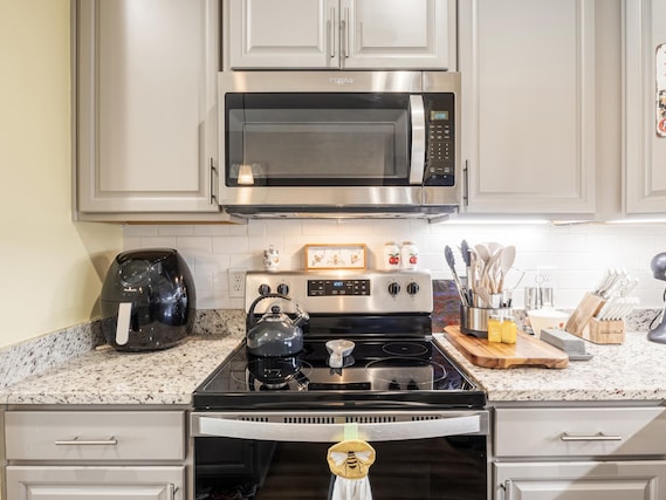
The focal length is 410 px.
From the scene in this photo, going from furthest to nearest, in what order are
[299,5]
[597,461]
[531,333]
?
[531,333], [299,5], [597,461]

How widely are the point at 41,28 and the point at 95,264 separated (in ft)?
2.59

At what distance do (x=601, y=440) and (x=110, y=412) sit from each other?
4.21 ft

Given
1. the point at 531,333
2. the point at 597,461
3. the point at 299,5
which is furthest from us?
the point at 531,333

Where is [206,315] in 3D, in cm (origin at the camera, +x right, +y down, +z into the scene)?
(-53, 28, 173)

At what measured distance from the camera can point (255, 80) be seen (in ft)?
4.41

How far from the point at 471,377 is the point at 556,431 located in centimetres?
24

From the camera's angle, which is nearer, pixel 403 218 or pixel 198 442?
pixel 198 442

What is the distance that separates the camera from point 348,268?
5.48 feet

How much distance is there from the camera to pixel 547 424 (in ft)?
3.44

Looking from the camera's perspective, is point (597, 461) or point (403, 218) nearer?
point (597, 461)

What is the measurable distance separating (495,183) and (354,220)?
0.59 meters

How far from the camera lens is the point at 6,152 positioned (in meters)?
1.16

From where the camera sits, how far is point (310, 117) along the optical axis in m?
1.34

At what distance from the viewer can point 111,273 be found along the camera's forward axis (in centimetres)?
143

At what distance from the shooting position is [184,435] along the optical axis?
1073mm

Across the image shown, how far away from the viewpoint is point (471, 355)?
1.27 meters

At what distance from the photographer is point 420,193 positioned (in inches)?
52.4

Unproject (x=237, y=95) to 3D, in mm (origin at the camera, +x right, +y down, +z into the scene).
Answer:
(-314, -508, 1343)

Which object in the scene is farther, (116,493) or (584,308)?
(584,308)

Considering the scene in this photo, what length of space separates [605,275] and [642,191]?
369 mm

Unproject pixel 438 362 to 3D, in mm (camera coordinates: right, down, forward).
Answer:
(346, 368, 1322)

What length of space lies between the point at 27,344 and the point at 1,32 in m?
0.88
